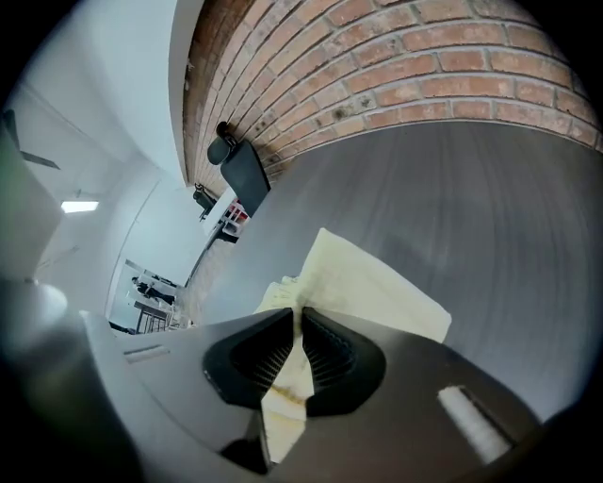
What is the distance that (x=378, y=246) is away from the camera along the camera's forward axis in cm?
19.7

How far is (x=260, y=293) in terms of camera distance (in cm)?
30.3

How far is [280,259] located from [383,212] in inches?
9.13

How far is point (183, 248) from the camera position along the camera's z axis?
3.21m

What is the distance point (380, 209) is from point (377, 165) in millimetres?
132

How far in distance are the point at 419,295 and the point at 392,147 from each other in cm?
32.8

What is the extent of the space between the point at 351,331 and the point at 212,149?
1.05 meters

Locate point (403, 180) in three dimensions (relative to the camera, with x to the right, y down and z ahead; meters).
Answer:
(0.192, -0.105, 0.218)

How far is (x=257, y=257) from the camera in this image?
0.39 metres

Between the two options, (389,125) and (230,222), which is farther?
(230,222)

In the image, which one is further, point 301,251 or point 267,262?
point 267,262

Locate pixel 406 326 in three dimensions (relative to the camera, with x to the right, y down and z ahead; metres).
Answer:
(0.127, 0.106, 0.129)

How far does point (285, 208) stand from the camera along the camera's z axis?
42.9cm

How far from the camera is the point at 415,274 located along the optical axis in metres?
0.15

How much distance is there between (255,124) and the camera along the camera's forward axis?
0.56 metres

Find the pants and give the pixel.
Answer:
[377,288]

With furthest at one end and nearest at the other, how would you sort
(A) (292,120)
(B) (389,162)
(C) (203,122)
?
1. (C) (203,122)
2. (A) (292,120)
3. (B) (389,162)

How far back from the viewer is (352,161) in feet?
1.11
